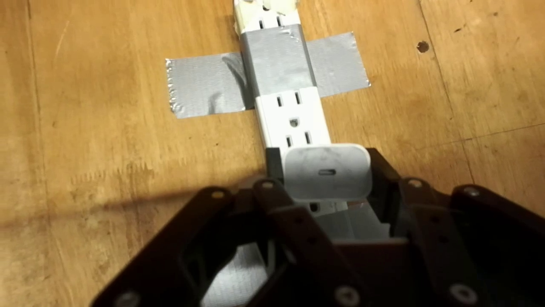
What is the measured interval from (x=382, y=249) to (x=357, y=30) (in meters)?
0.203

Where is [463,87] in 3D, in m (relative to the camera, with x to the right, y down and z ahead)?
(0.149, -0.053, 0.246)

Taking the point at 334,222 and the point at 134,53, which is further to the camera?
the point at 134,53

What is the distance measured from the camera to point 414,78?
24.5cm

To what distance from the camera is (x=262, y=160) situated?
0.228m

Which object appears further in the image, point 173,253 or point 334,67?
point 334,67

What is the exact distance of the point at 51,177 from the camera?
21.8 cm

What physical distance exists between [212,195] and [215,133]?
4.81 inches

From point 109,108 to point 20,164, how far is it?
0.233ft

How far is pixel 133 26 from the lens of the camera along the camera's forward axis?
0.240 metres

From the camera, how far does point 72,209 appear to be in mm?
216

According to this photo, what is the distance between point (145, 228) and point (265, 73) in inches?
5.31

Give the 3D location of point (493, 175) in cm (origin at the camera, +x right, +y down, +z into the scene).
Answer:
(16.5, 1.6, 23.5)

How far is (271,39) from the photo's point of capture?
0.704 feet

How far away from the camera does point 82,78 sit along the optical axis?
9.10 inches

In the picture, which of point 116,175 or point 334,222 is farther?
point 116,175

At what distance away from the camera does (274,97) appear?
0.208 meters
